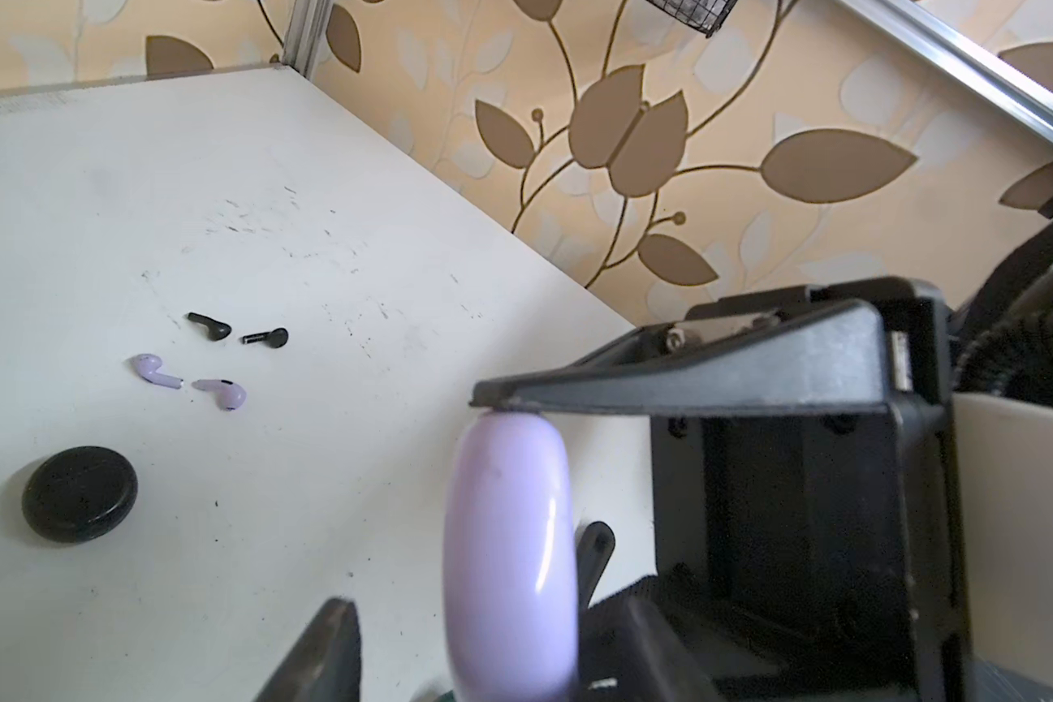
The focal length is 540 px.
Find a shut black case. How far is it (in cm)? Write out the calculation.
Pixel: (80, 493)
Opposite edges: (62, 451), (97, 537)
Apparent size = √((97 - 62)² + (537 - 451)²) = 93 px
Real size ≈ 4.8 cm
Distance from the camera = focal length × real size / apparent size = 540 × 4.8 / 93 = 27.9 cm
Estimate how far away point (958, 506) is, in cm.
11.7
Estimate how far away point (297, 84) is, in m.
0.75
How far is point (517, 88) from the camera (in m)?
0.73
